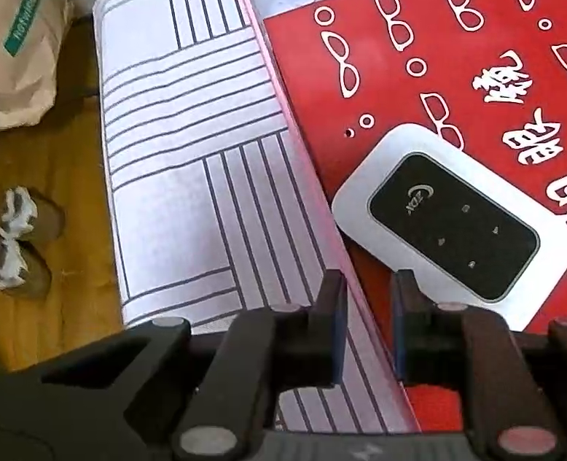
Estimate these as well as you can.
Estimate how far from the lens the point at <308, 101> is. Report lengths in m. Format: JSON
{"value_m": 0.261}
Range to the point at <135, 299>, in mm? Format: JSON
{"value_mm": 267}
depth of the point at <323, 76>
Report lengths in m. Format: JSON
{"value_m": 0.264}
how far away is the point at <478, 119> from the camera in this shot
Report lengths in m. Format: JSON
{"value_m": 0.241}
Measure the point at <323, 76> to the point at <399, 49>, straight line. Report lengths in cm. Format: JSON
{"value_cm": 4.2}
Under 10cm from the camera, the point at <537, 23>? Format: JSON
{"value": false}
